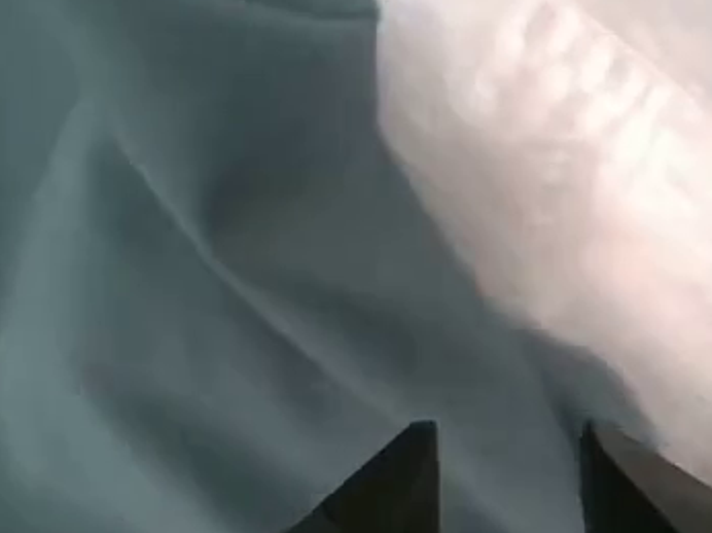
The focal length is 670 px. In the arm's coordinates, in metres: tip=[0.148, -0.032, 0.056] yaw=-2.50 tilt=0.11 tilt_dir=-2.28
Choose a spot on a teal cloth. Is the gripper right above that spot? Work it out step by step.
Teal cloth: at (93, 320)
Going straight down, the gripper lands at: (456, 321)
Error right in the image ≈ -0.093 m
Error up in the image ≈ 0.003 m
Image right, in the arm's axes = (cos(yaw), sin(yaw)) = (cos(-2.50), sin(-2.50)) = (-0.801, -0.598)
Image up, in the arm's axes = (-sin(yaw), cos(yaw)) = (0.598, -0.801)
Move = error right * image right + error up * image up = -0.093 * (-0.801, -0.598) + 0.003 * (0.598, -0.801) = (0.076, 0.053) m
Target = tip + move = (0.148, -0.032) + (0.076, 0.053) = (0.224, 0.021) m
Distance to move = sqrt(0.076^2 + 0.053^2) = 0.093 m
Lined up (within 0.02 m)? 0.093 >= 0.02, so no
